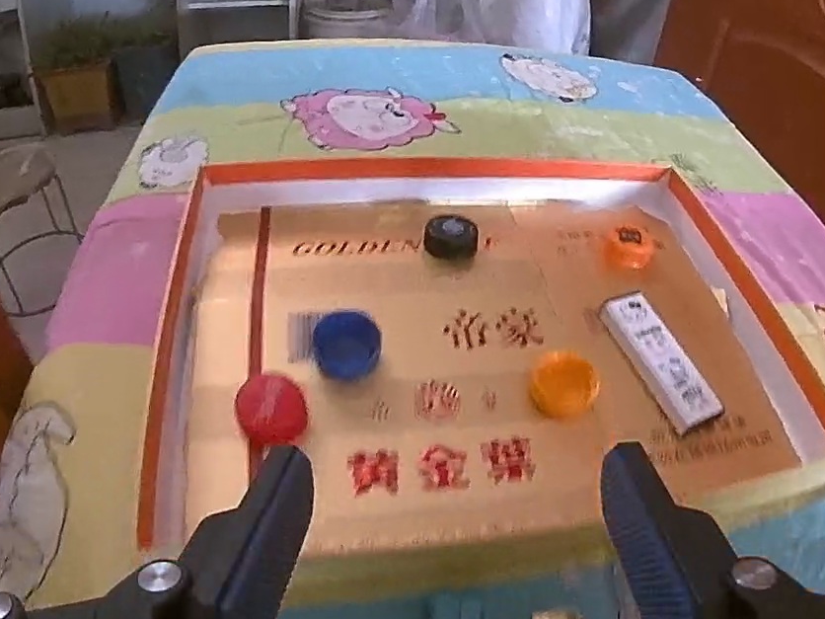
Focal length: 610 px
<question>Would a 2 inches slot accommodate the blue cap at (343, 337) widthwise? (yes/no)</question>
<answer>yes</answer>
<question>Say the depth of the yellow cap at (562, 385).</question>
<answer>10 inches</answer>
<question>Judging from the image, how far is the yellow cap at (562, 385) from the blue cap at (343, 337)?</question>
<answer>4 inches</answer>
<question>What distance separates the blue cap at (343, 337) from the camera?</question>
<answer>10 inches</answer>
